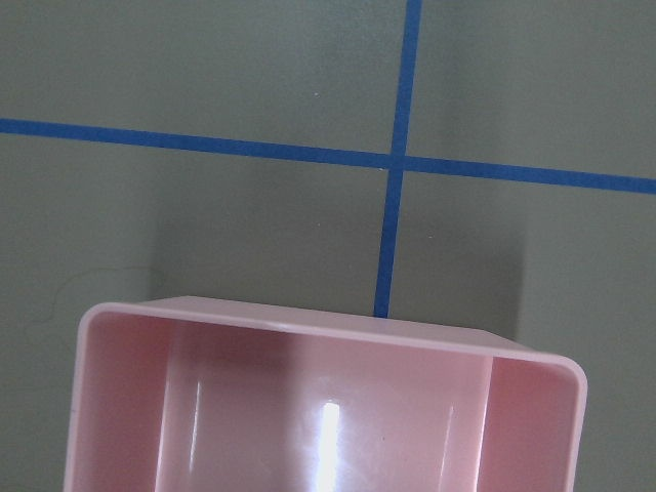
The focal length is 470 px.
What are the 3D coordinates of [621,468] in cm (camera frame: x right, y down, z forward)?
(20.2, 15.5, 32.5)

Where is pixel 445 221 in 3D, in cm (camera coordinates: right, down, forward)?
(7.9, -1.5, 32.4)

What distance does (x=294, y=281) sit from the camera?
0.33 m

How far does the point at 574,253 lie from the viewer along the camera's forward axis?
0.32 m

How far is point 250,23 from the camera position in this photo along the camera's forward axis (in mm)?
324

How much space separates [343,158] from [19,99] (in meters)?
0.23

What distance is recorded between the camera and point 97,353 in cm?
24.0

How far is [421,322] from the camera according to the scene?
0.33 metres

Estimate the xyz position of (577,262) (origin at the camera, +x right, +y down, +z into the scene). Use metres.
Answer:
(0.169, 0.013, 0.322)

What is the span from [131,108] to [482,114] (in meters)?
0.24

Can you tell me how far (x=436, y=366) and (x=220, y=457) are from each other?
0.532 ft

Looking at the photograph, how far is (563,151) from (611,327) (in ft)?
0.41

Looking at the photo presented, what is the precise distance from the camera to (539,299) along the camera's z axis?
1.061 ft

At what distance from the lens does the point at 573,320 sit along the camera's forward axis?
32.3cm

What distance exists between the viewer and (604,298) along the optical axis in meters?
0.32

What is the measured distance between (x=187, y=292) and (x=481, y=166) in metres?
0.22

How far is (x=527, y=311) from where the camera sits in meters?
0.32
